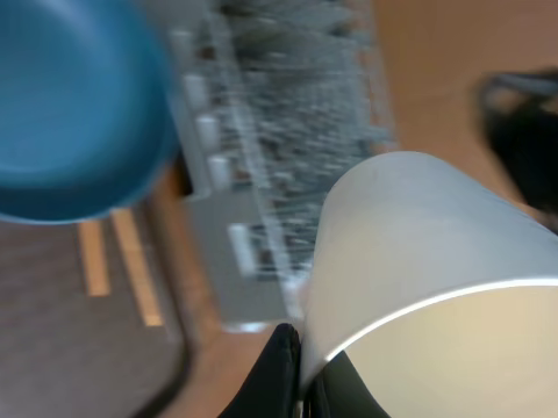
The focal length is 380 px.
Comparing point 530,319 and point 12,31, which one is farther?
point 12,31

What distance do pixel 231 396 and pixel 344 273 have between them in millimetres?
424

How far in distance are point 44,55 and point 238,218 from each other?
0.205 m

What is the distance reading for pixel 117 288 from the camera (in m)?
0.332

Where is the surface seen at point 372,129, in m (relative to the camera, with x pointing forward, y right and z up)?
(0.770, 0.194, 0.164)

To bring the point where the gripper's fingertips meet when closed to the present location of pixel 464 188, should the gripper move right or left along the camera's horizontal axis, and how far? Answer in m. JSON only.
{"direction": "right", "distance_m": 0.041}

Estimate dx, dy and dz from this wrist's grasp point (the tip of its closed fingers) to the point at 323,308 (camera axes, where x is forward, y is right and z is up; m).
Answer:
(-0.023, 0.005, 0.015)

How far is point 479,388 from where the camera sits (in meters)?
0.101

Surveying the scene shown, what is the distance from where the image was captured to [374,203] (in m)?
0.090

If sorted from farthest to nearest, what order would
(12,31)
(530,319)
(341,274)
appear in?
1. (12,31)
2. (530,319)
3. (341,274)

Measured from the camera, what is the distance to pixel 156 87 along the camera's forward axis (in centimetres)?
32.5

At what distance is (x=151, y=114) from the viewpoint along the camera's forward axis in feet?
1.065

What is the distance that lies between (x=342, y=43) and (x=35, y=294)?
0.654m

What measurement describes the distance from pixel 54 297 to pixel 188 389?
0.560 feet

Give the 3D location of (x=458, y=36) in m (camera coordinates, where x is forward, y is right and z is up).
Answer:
(0.752, 0.369, 0.355)

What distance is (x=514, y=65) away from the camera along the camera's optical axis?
72.2cm

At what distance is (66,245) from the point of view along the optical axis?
30.1 centimetres

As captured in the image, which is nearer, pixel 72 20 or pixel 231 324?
pixel 72 20

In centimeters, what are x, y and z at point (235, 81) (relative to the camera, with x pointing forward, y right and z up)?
(33.7, -3.8, 11.3)

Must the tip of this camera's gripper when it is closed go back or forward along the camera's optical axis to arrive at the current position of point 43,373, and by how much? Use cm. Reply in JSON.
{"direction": "forward", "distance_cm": 18.2}

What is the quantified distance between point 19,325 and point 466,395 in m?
0.287

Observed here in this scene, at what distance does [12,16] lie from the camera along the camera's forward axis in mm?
279

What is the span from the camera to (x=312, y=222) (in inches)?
23.70

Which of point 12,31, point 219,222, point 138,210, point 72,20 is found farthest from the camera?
point 219,222

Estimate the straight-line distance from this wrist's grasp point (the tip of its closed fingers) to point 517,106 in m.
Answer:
0.238

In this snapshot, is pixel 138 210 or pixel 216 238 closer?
pixel 138 210

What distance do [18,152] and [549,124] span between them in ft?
1.200
